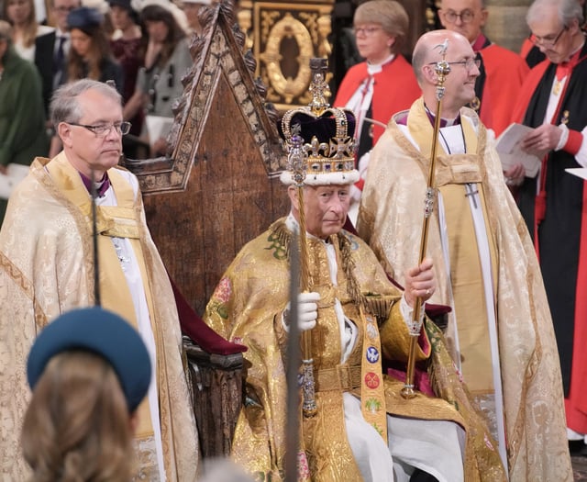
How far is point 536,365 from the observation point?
10.5 m

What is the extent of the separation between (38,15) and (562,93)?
396 cm

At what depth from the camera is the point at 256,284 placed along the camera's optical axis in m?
9.15

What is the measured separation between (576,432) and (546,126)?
5.33 ft

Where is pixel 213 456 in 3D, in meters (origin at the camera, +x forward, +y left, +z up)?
(8.82, 0.28, -0.76)

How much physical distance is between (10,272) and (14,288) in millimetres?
57

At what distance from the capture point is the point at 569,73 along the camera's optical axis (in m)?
13.2

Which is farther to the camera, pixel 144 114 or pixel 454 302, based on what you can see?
pixel 144 114

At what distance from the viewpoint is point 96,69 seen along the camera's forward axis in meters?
14.4

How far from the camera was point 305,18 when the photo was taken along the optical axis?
682 inches

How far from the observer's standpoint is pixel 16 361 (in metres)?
8.23

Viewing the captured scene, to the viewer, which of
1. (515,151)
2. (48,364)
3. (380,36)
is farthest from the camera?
(380,36)

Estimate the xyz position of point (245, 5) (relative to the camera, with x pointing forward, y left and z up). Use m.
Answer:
(17.22, 0.33, 1.61)

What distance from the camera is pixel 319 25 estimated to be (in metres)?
17.3

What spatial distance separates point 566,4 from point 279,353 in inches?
184

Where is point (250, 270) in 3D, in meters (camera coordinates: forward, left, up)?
(9.18, 0.16, -0.11)

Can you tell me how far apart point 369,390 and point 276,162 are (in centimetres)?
163

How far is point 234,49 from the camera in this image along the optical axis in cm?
1014

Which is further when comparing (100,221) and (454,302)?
(454,302)

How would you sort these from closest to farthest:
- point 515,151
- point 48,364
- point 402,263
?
point 48,364, point 402,263, point 515,151

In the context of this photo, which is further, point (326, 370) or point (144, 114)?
point (144, 114)

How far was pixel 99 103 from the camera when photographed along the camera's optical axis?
844cm

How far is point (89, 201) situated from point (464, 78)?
2.43 m
